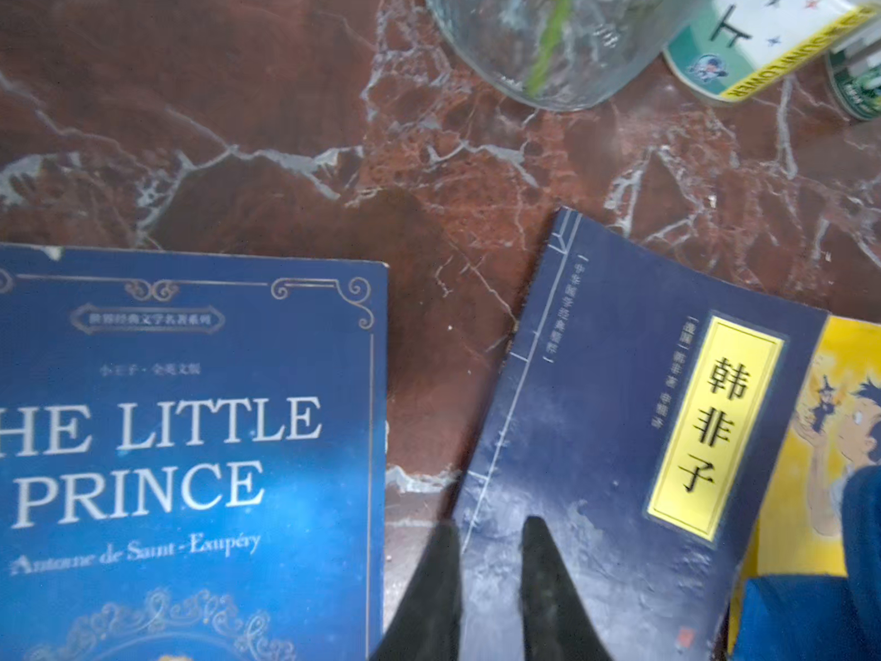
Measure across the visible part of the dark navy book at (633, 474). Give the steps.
Physical span ≈ 13.1 cm
Opposite edges: (484, 423), (756, 516)
Apparent span = sqrt((756 - 484)^2 + (516 - 423)^2) = 287 px
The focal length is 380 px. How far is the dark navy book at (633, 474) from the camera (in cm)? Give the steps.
Distance = focal length * physical span / apparent span = 380 * 13.1 / 287 = 17.3 cm
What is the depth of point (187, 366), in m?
0.120
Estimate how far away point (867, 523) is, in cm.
14.9
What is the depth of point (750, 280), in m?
0.224
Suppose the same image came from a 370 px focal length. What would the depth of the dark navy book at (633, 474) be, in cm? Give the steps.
Distance = focal length * physical span / apparent span = 370 * 13.1 / 287 = 16.9 cm
